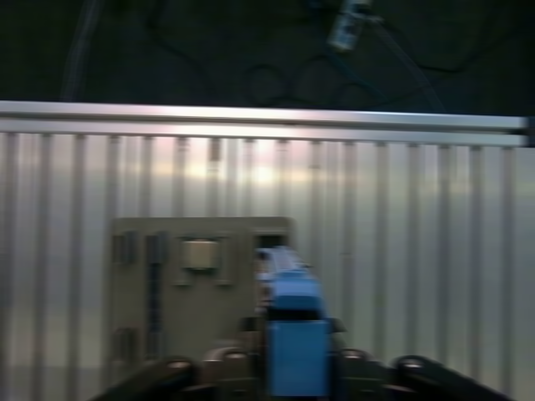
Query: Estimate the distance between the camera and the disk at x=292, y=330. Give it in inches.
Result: approximately 4.7 inches
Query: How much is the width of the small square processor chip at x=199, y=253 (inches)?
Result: approximately 1.3 inches
